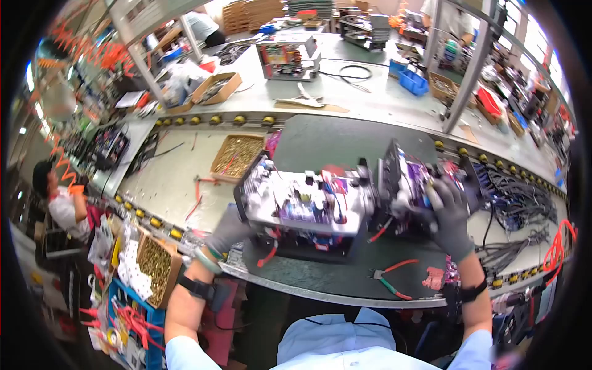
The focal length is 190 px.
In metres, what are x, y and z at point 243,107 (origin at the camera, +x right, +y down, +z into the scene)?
(-0.237, -0.346, 0.824)

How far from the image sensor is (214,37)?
1.610 m

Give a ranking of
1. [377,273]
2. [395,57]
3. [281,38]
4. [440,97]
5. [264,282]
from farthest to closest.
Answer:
[395,57] > [281,38] > [440,97] > [264,282] > [377,273]

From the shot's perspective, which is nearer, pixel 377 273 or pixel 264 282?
pixel 377 273

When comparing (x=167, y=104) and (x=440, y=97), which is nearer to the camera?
(x=440, y=97)

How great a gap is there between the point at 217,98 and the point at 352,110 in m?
0.643

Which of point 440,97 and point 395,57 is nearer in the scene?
point 440,97

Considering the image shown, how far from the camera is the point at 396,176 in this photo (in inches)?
12.15

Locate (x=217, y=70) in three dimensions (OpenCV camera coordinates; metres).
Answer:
(-0.525, -0.762, 1.073)

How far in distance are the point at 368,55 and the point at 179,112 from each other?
1245 millimetres

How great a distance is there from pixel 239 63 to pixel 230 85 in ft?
1.479

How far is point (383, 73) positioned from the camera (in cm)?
85.3

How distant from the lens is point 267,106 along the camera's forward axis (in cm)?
79.4

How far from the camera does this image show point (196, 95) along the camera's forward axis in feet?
2.912

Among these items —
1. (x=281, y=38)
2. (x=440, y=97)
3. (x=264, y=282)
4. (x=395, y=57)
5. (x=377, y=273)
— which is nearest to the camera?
(x=377, y=273)

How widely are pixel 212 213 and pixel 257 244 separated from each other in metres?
0.318

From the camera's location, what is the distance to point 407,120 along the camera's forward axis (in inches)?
25.33

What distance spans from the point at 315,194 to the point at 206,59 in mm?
1255

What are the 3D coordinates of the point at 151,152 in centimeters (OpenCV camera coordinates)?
(-85.4, -16.6, 89.6)

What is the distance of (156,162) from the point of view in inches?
33.65

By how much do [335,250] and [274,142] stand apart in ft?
1.538

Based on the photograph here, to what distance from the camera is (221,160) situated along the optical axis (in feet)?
2.416

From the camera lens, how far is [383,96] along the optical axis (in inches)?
29.08
